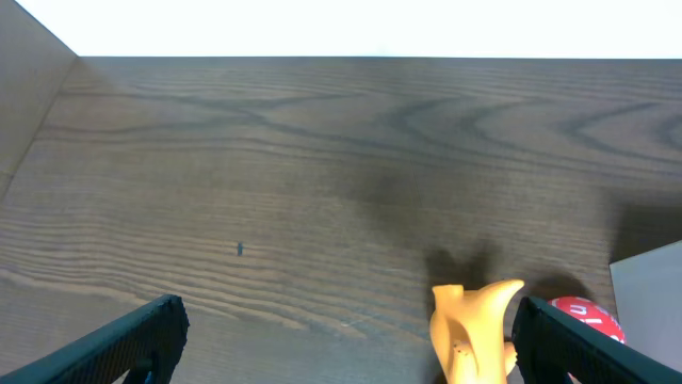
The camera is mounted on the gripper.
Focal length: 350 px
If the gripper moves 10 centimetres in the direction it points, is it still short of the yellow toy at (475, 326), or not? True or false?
true
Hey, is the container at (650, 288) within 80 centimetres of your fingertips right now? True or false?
true
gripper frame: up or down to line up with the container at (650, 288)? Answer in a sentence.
In the gripper's own frame, pointing straight at the container at (650, 288) requires the gripper to move down.
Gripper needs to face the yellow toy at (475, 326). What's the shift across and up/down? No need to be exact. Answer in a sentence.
To line the gripper up with the yellow toy at (475, 326), it should move 10 centimetres right and 14 centimetres down.
